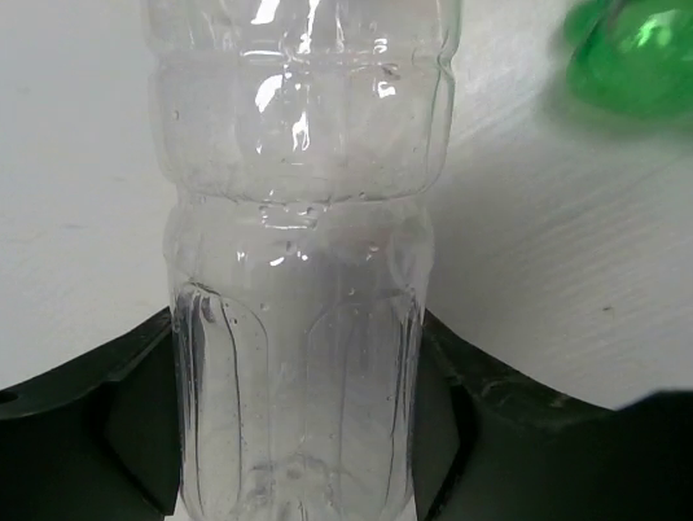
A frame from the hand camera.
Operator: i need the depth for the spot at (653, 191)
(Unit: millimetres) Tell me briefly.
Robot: From where the picture was taken, the spot at (653, 191) is about 191 mm away.
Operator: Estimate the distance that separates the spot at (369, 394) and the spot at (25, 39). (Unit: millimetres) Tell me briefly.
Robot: Straight-line distance, the spot at (369, 394) to the spot at (25, 39): 213 mm.
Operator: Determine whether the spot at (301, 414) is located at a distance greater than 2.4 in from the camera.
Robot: Yes.
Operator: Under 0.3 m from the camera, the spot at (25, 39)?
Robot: Yes.
